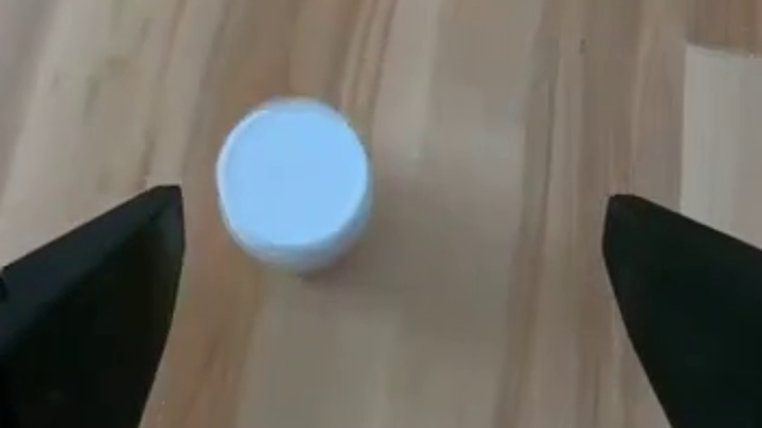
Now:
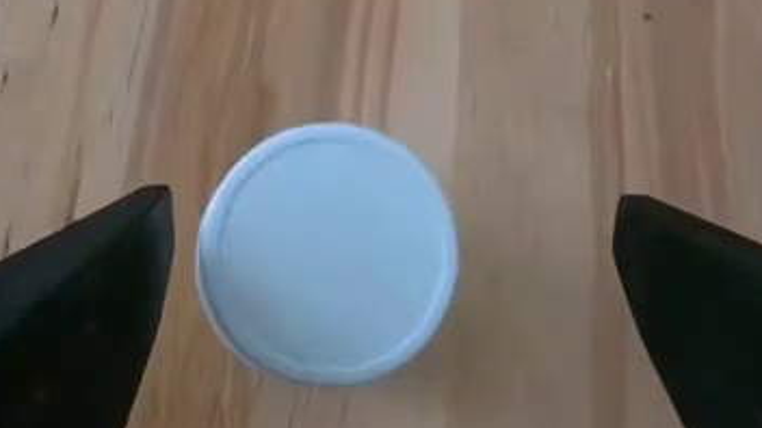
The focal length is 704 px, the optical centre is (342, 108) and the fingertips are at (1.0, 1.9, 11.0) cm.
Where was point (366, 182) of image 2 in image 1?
[314, 144]
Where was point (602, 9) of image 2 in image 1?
[547, 38]
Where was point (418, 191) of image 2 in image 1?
[345, 155]
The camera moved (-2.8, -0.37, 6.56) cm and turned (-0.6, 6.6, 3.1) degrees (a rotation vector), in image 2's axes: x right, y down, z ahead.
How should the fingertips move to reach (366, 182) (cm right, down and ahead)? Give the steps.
In image 1: (314, 144)
Lens distortion: small
Corrected for the turn = (314, 144) rotated by (0.6, -6.6, -3.1) degrees = (234, 141)
Parallax in x = 234 − 366 = -132 px
Pixels from centre = 234 − 342 = -108 px
Depth = (focal length × move right − pixels from centre × move ahead) / parallax = (704 × (-2.8) − (-108) × 6.56) / (-132) = (-1971.2 − (-708.48)) / (-132) = -1262.72 / (-132) = 9.6 cm
Right of the camera = (x − centre x) × depth / focal length = (366 − 342) × 9.6 / 704 = 0.3 cm
Down from the camera = (y − centre y) × depth / focal length = (182 − 108) × 9.6 / 704 = 1.0 cm
Offset = (right, down, depth) − fingertips = (0.3, 1.0, 9.6) − (1.0, 1.9, 11.0) = (-0.7, -0.9, -1.4) cm
Would the fingertips close on that exact spot? maybe
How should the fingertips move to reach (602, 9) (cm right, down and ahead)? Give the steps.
In image 1: (547, 38)
Lens distortion: small
Corrected for the turn = (547, 38) rotated by (0.6, -6.6, -3.1) degrees = (458, 24)
Parallax in x = 458 − 602 = -144 px
Pixels from centre = 458 − 342 = 116 px
Depth = (focal length × move right − pixels from centre × move ahead) / parallax = (704 × (-2.8) − 116 × 6.56) / (-144) = (-1971.2 − 760.96) / (-144) = -2732.16 / (-144) = 19.0 cm
Right of the camera = (x − centre x) × depth / focal length = (602 − 342) × 19.0 / 704 = 7.0 cm
Down from the camera = (y − centre y) × depth / focal length = (9 − 108) × 19.0 / 704 = -2.7 cm
Offset = (right, down, depth) − fingertips = (7.0, -2.7, 19.0) − (1.0, 1.9, 11.0) = (6.0, -4.6, 8.0) cm
Would the fingertips close on that exact spot? no
